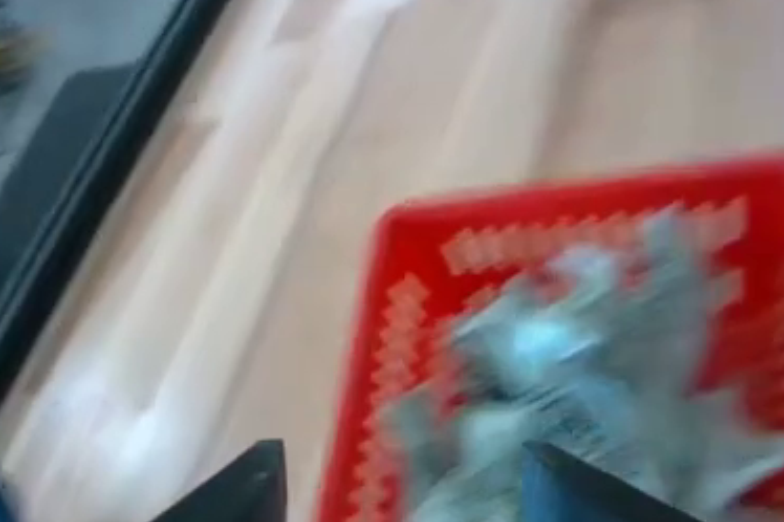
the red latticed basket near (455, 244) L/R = right
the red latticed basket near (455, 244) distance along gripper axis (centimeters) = 10.4
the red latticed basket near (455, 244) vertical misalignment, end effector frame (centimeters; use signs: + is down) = -1.7
